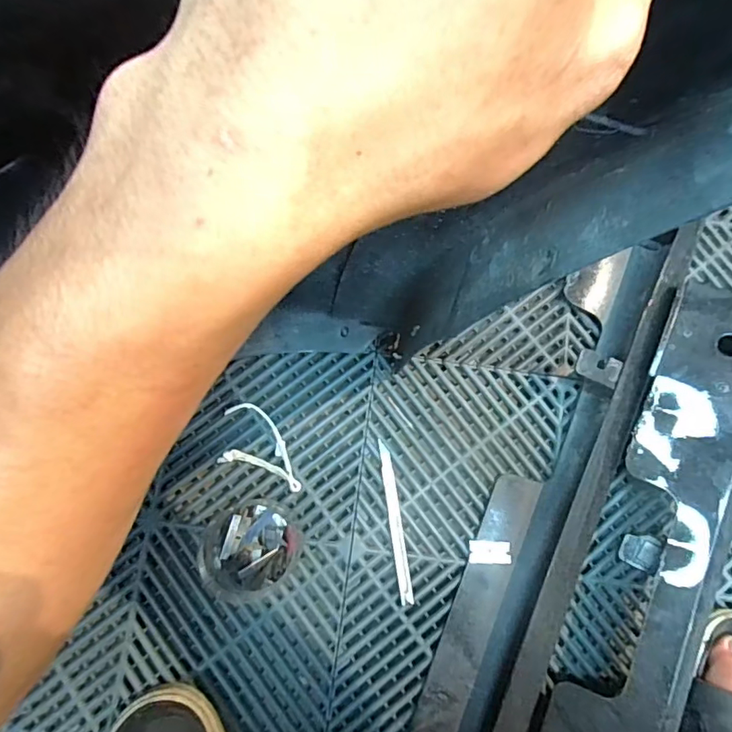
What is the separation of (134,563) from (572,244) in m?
0.484

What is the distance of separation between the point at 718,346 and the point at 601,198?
0.343 m

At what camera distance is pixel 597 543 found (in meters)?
0.515

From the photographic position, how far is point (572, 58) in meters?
0.092

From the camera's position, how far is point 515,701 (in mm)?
456

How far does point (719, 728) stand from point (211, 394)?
538mm

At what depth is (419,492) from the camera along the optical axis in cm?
51.7

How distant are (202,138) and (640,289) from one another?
56.6cm

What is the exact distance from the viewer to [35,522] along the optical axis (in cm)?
11.0

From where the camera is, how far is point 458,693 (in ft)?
1.573

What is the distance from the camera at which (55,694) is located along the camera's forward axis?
18.87 inches

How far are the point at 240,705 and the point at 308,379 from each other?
0.317 metres

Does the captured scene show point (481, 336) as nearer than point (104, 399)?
No

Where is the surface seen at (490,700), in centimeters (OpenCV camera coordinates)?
(11.6, 31.2, 47.7)

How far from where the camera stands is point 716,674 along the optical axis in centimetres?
46.3

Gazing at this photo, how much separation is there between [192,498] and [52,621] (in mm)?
399

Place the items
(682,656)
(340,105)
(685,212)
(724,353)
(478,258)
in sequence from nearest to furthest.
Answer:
1. (340,105)
2. (685,212)
3. (478,258)
4. (682,656)
5. (724,353)

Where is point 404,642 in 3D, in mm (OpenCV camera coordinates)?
(37, 267, 494)

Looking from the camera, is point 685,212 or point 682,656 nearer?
point 685,212

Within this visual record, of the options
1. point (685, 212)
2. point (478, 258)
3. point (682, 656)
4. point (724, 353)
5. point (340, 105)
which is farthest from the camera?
point (724, 353)

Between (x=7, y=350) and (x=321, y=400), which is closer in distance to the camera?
(x=7, y=350)

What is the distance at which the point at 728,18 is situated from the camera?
0.155m

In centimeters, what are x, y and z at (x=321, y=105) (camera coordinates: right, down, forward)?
(-0.7, -4.2, 8.3)
